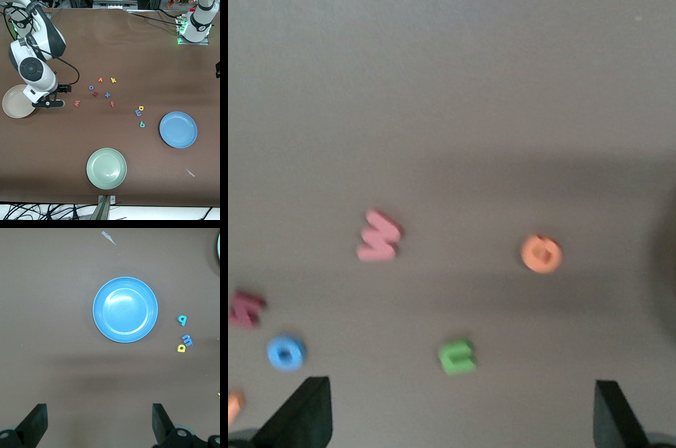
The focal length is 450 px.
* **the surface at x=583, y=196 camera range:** 12.0 inches
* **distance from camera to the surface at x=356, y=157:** 12.0 inches
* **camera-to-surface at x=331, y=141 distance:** 11.9 inches
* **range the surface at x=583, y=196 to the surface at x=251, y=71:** 9.0 inches
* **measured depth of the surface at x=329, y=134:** 11.9 inches
